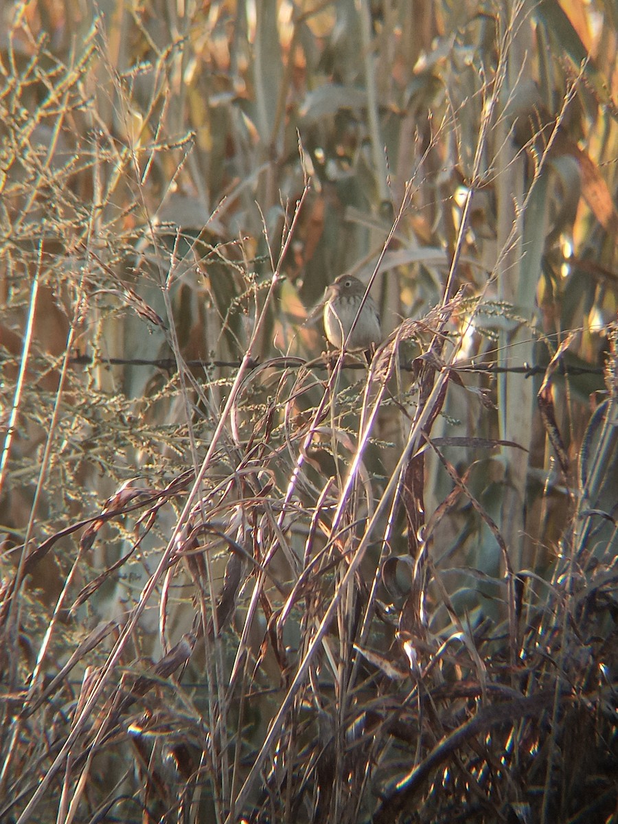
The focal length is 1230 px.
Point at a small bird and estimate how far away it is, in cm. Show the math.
Location: (347, 313)
Opposite edges: (338, 276), (362, 349)
Span in the image = sqrt((362 - 338)**2 + (349 - 276)**2) = 77 px
Real span ~ 9.5 cm
Distance from the camera = focal length * real span / span in the image = 1230 * 9.5 / 77 = 151.8 cm
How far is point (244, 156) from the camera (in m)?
1.602
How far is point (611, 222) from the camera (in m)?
1.377
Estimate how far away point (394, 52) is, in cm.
159.5
